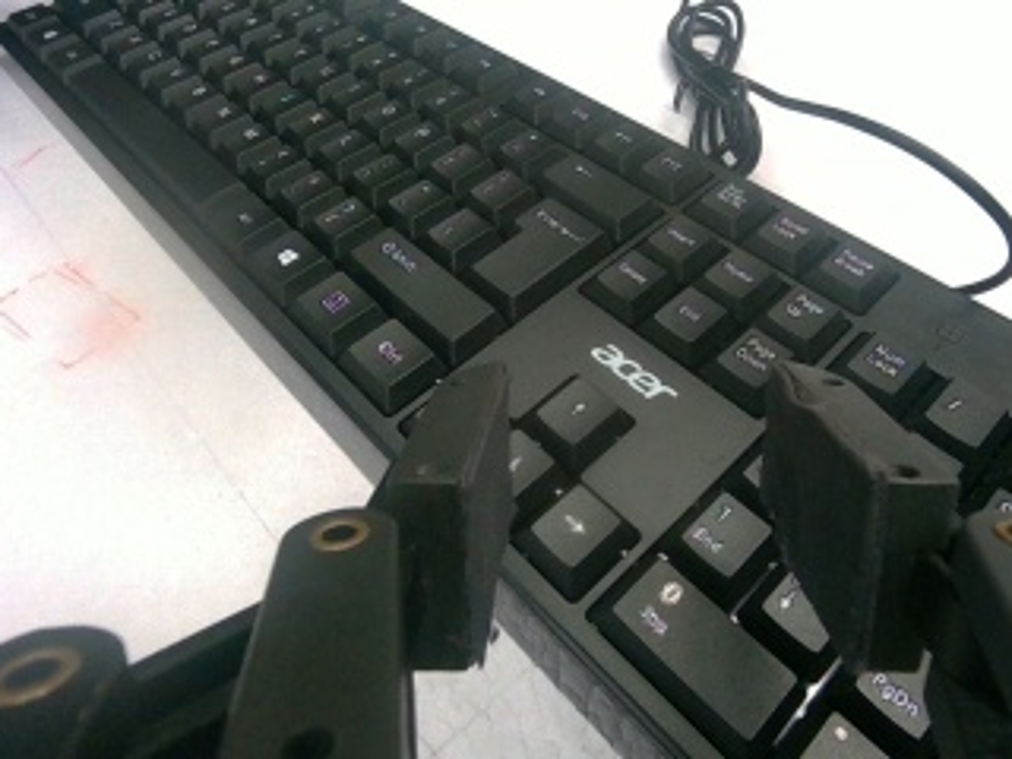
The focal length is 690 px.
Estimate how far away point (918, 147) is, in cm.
16.9
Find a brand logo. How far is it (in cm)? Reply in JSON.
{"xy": [627, 371], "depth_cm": 16.0}
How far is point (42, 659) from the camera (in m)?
0.056
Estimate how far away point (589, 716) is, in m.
0.130
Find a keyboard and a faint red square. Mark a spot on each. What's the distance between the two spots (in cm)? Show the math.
Keyboard: pixel (447, 222), depth ~ 18.7 cm
Faint red square: pixel (58, 314), depth ~ 19.9 cm
Difference in the image plane ~ 11.9 cm
Depth difference = 19.9 - 18.7 = 1.2 cm
Distance = sqrt(difference in the image plane**2 + depth difference**2) = sqrt(11.9**2 + 1.2**2) = 12.0 cm
